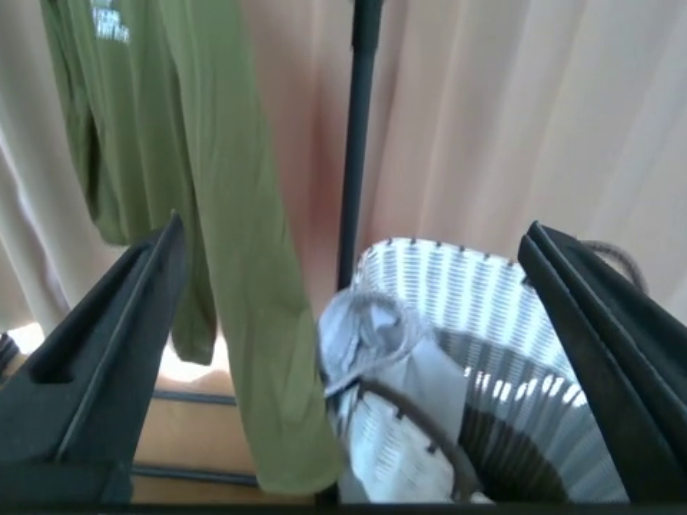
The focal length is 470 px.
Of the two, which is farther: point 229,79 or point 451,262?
point 451,262

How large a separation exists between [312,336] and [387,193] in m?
0.374

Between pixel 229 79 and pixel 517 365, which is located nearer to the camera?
pixel 229 79

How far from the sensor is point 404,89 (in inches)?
25.23

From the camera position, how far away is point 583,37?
1.954 feet

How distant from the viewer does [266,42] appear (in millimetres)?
610

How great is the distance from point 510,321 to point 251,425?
0.424m

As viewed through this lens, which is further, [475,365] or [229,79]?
[475,365]

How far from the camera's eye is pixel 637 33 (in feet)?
1.931

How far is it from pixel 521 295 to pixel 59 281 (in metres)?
0.862

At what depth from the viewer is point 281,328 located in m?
0.400

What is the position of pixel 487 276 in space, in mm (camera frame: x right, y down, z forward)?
(206, 28, 674)

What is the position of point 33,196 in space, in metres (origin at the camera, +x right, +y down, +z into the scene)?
(-0.521, -0.102, 0.751)

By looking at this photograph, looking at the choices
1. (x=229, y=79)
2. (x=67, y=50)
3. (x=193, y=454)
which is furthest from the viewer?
(x=193, y=454)

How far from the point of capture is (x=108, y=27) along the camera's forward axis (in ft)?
1.390

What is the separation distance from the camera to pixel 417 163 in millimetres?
704

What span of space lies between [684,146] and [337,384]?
595 millimetres

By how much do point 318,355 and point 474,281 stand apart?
1.093 feet

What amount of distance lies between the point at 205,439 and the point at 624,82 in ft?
2.901

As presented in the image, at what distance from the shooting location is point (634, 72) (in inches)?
24.37

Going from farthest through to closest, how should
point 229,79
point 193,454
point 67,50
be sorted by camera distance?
point 193,454 > point 67,50 > point 229,79

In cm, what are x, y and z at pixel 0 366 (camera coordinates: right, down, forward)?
(-71.6, 22.9, 92.4)

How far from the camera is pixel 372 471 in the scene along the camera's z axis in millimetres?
476
